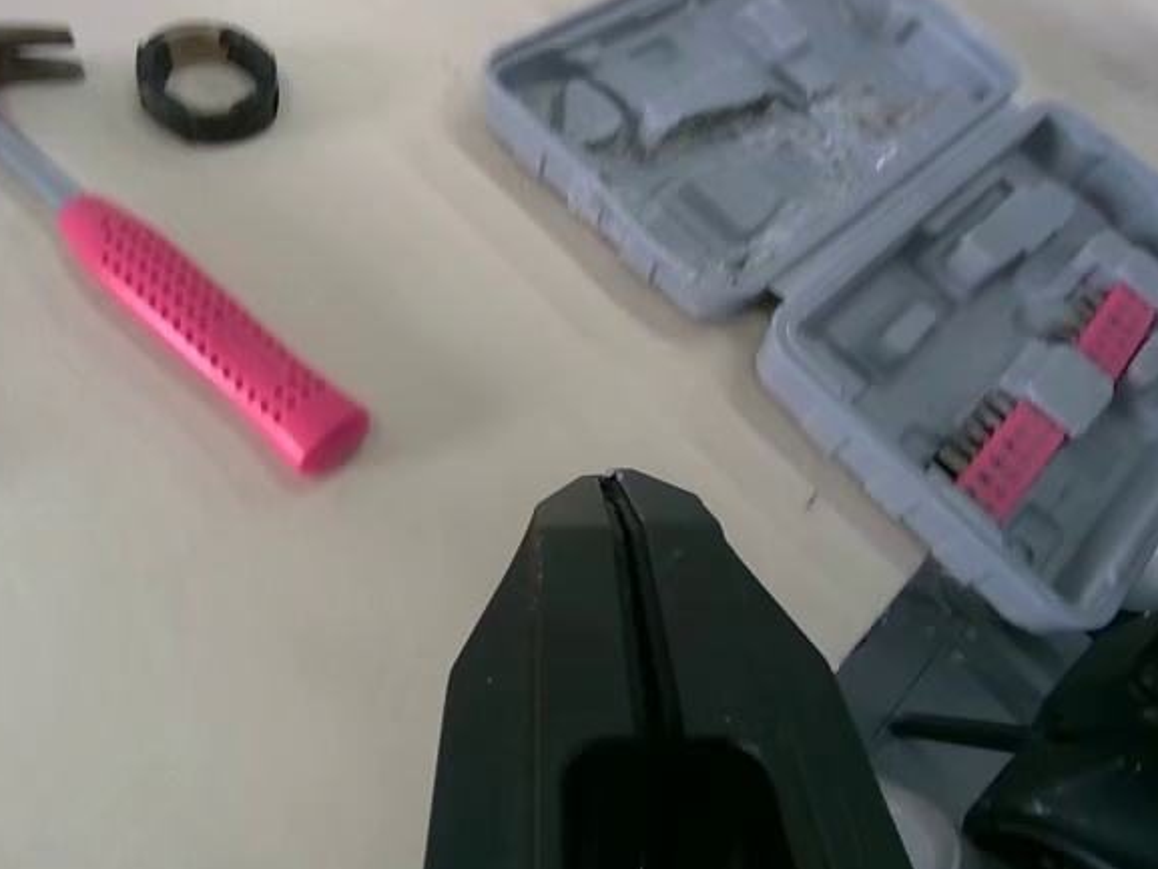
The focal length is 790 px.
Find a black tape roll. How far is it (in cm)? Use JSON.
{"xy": [177, 47], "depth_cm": 25.3}
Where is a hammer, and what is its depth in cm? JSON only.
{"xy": [302, 414], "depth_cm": 19.4}
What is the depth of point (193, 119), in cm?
24.2
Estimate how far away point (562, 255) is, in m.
0.26
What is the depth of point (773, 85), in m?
0.30
